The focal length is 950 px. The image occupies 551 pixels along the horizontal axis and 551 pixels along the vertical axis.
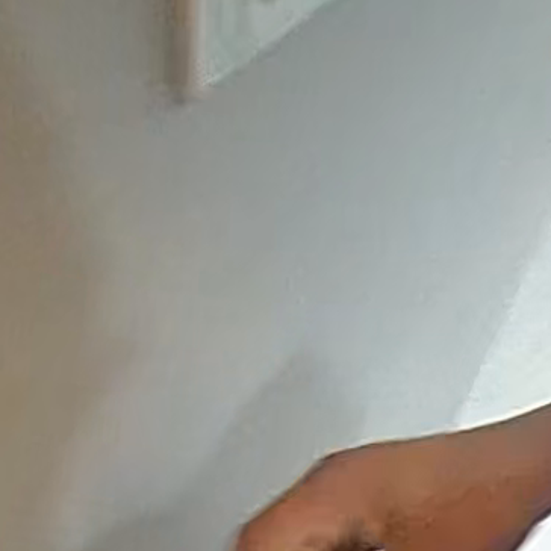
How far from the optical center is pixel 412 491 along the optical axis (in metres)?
0.397

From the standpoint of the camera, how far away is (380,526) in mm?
391

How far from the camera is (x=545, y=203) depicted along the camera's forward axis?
6.274ft

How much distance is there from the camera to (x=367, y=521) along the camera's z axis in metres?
0.392

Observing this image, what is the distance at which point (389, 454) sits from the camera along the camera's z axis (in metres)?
0.408

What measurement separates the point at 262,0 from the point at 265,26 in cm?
1.5

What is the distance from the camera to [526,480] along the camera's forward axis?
401 mm

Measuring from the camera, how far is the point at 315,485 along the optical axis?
1.309 feet

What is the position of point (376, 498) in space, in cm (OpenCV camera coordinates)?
(4.2, 9.3, 39.5)

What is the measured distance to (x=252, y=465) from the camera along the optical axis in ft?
2.173

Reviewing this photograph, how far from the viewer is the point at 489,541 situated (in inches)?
15.33

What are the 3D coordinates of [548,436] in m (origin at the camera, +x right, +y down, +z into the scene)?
(0.119, 0.070, 0.412)

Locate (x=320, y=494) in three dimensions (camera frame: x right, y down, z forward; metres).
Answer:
(0.019, 0.091, 0.397)
